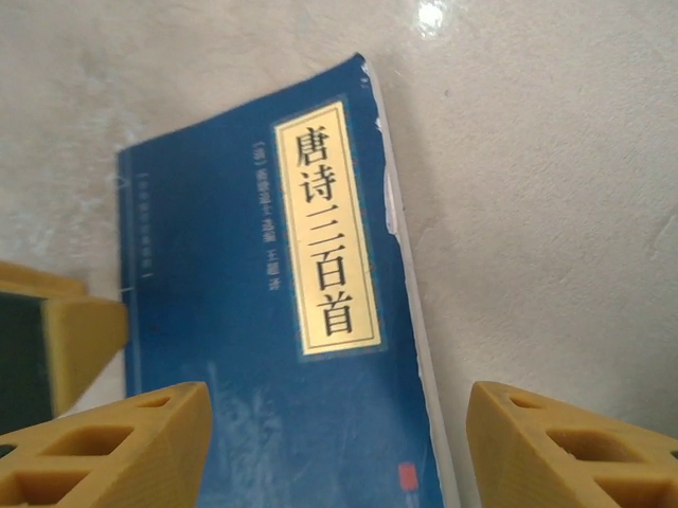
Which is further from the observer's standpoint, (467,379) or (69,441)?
(467,379)

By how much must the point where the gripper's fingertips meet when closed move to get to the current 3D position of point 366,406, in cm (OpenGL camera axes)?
(0.7, -1.5, -4.3)

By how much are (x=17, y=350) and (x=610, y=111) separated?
0.655 feet

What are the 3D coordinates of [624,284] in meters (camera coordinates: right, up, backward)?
(0.091, -0.010, -0.132)

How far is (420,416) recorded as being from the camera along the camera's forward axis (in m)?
0.130

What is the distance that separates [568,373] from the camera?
132 millimetres

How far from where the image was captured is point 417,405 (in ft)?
0.429

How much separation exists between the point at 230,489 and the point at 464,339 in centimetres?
10.0

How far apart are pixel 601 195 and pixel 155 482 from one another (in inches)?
5.90

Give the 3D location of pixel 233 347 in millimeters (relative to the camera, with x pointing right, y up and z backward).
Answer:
(-41, -36, -157)

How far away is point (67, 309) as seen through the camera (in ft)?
0.438

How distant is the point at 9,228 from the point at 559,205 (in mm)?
271

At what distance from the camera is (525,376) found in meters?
0.136

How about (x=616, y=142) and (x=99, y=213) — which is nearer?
(x=616, y=142)

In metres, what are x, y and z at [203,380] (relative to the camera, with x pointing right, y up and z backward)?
(-0.053, -0.049, -0.159)

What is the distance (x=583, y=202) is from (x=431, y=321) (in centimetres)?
6.6

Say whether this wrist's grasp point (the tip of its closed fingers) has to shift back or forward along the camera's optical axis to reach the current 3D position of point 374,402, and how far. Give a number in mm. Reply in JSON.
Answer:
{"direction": "forward", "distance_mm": 42}

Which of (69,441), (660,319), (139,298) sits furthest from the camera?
(139,298)

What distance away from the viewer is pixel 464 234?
15.0cm

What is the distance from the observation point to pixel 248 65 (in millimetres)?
195

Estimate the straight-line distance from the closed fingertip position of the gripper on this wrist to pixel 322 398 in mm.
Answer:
51

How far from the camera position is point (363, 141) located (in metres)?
0.152

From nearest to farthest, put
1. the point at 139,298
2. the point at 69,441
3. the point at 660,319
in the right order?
the point at 69,441 < the point at 660,319 < the point at 139,298

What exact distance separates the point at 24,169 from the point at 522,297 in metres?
0.263

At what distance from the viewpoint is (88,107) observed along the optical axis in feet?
0.734

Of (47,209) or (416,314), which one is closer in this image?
(416,314)

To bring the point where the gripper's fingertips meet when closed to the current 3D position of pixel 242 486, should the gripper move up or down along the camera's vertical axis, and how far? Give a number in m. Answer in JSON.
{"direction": "down", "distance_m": 0.049}
